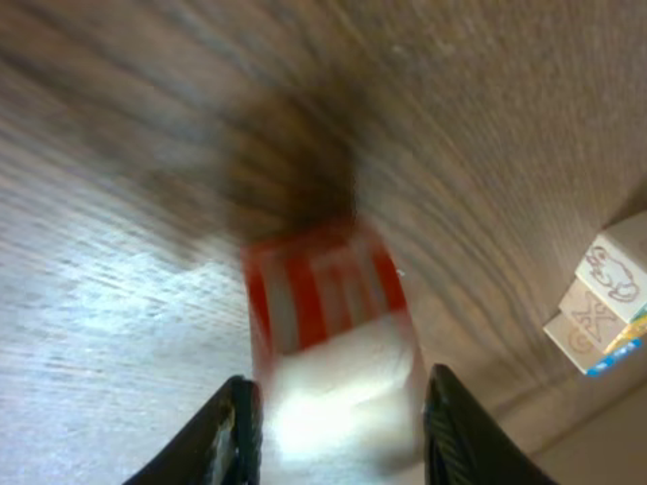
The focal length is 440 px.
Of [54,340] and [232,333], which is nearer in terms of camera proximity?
[54,340]

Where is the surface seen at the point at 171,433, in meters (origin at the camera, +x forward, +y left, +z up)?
(0.145, 0.050, -0.063)

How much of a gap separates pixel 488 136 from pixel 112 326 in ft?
0.32

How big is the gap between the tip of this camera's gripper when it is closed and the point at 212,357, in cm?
4.2

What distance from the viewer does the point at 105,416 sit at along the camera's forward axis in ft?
0.40

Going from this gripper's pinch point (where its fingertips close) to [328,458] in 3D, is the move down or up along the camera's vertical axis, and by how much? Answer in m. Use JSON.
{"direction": "down", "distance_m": 0.083}

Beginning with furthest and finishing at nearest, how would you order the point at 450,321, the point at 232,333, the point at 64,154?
the point at 450,321, the point at 232,333, the point at 64,154

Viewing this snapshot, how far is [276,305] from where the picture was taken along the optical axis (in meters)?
0.09

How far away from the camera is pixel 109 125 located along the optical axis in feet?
0.22

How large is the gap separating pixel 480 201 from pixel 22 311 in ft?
0.37

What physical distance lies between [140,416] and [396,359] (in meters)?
0.08

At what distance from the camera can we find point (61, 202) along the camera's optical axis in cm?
7.2

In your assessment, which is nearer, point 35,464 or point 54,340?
point 54,340

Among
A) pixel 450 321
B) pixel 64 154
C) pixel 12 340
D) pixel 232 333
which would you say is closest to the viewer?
pixel 64 154

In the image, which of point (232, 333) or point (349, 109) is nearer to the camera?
point (349, 109)

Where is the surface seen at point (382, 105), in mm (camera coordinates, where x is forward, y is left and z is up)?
(86, -12, 27)

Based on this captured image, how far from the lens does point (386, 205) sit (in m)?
0.11

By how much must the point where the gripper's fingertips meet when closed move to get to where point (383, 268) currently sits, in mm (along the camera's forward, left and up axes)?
(4, -14, 28)

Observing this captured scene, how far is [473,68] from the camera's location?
3.52 inches

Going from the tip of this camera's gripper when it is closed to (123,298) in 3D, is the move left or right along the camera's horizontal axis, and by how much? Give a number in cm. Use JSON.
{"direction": "left", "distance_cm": 4.2}

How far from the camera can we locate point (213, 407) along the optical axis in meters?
0.08

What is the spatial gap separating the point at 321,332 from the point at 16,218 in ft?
0.19

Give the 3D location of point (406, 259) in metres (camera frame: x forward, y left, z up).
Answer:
(0.130, -0.025, -0.005)

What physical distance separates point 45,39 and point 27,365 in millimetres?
72

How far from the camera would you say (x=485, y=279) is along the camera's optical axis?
0.16 metres

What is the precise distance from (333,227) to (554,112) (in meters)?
0.06

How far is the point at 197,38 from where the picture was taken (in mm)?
64
